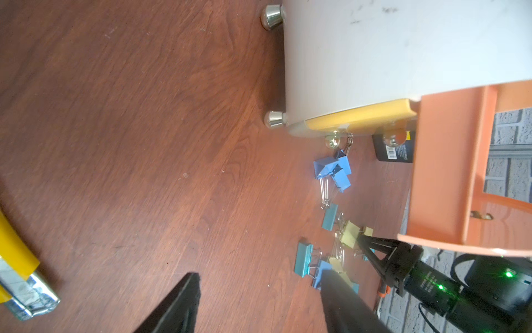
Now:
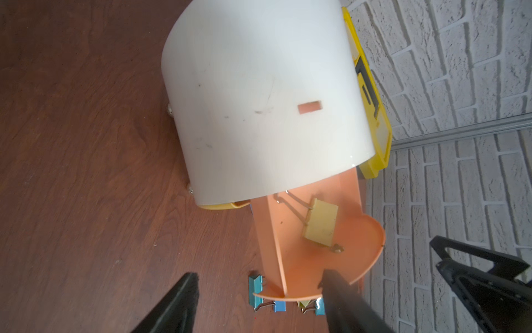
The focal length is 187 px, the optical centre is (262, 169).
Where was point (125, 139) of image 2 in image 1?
[214, 31]
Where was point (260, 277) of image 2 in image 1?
[311, 246]
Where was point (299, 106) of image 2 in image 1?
out of view
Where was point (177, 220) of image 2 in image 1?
[247, 152]
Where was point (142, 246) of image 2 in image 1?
[210, 167]
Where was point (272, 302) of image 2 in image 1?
[314, 277]
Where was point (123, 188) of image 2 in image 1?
[204, 91]
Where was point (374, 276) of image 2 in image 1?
hidden
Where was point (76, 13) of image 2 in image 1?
out of view
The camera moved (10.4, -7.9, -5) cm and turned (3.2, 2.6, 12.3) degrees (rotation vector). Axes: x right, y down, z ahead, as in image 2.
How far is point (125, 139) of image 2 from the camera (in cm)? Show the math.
In image 1: (214, 31)
Lens distortion: small, but non-square pixels can throw off triangulation
Estimated depth ≈ 26.8 cm
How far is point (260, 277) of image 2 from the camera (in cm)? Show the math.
In image 1: (311, 246)
Lens distortion: small, but non-square pixels can throw off triangulation
Estimated depth ≈ 38.4 cm
